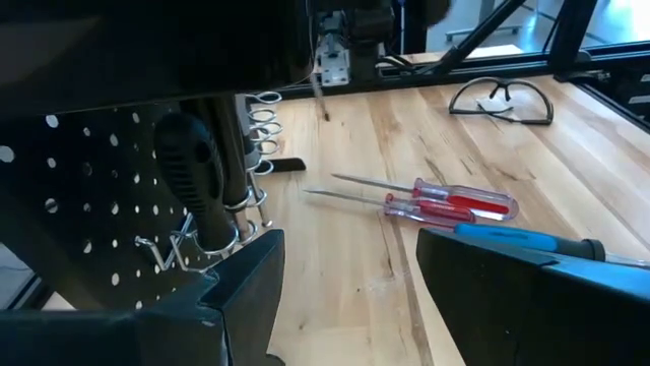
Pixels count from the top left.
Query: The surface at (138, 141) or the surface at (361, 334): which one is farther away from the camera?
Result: The surface at (361, 334).
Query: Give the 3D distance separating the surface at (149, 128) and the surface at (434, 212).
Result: 10.8 inches.
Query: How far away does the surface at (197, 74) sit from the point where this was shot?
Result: 3.1 inches.
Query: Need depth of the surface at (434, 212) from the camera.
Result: 13.7 inches.
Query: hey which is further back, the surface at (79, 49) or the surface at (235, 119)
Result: The surface at (235, 119).
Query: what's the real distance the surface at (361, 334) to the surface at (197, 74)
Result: 9.9 inches.
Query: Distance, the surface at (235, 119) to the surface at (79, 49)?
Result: 4.7 inches.
